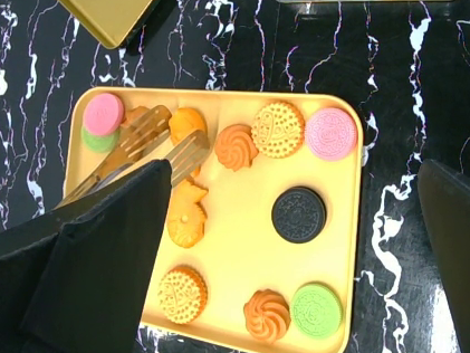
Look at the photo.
Operator: If you walked around to the far side and faced the camera, would the black round cookie near (x=299, y=209) be on your left or right relative to the orange cookie near (x=183, y=287)? Return JSON.
Robot: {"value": "left"}
Operator: From the camera's view, can you rule out the orange cookie near (x=183, y=287) being to the left of the black round cookie near (x=299, y=209)? Return JSON.
Robot: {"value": "no"}
Operator: In standard image coordinates, where y grows downward, which of the black round cookie near (x=299, y=209) or the orange cookie near (x=183, y=287) has the larger y value? Return JSON.
Robot: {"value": "the orange cookie"}
